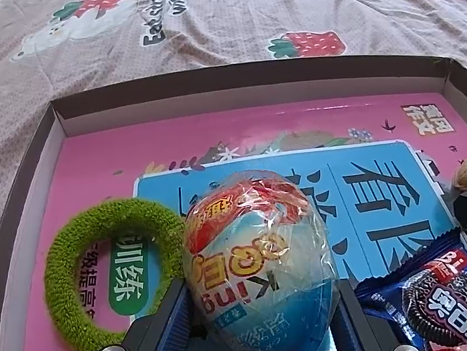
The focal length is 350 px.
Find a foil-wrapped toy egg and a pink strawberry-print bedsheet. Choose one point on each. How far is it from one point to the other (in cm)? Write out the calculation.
Foil-wrapped toy egg: at (258, 272), depth ≈ 9.8 cm
Pink strawberry-print bedsheet: at (212, 9), depth ≈ 32.9 cm
Gap across the image ≈ 22.9 cm
Depth gap = 32.9 − 9.8 = 23.1 cm
Total distance = √(gap across the image² + depth gap²) = √(22.9² + 23.1²) = 32.5 cm
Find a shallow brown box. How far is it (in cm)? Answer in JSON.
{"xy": [246, 76], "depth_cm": 21.6}
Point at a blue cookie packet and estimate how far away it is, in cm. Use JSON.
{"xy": [454, 307], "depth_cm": 11.2}
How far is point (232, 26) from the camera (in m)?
0.306
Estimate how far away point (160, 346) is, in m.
0.082
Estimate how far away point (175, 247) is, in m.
0.142
